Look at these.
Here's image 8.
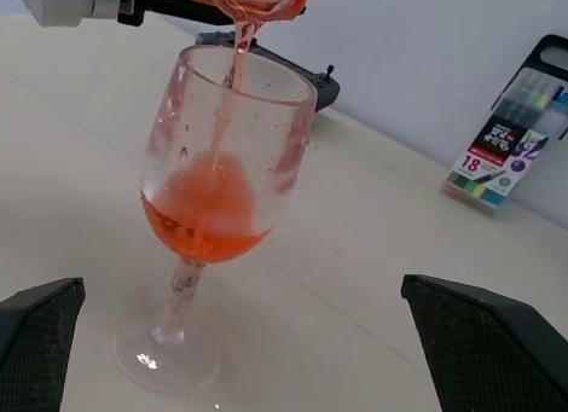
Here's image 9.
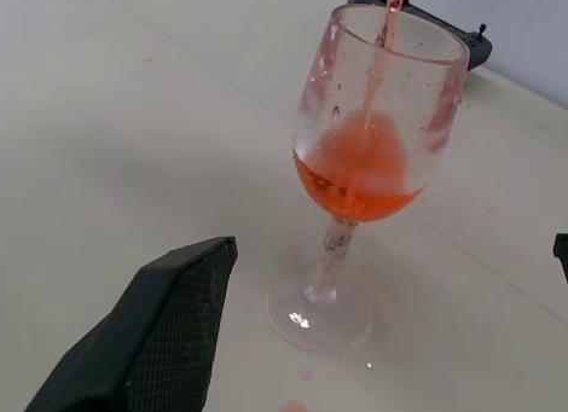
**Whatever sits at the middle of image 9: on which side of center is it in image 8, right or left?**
left

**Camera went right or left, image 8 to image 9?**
left

